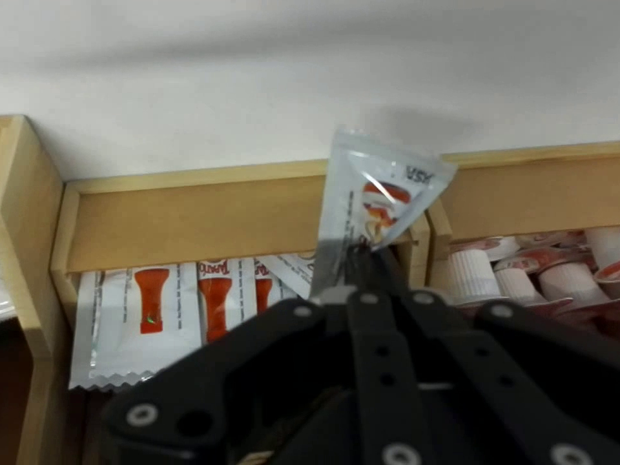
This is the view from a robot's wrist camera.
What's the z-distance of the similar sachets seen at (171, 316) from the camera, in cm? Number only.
19
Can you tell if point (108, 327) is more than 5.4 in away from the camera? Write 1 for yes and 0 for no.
1
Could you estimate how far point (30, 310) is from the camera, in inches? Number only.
7
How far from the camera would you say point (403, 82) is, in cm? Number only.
20
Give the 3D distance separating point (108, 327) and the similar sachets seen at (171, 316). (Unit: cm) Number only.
3
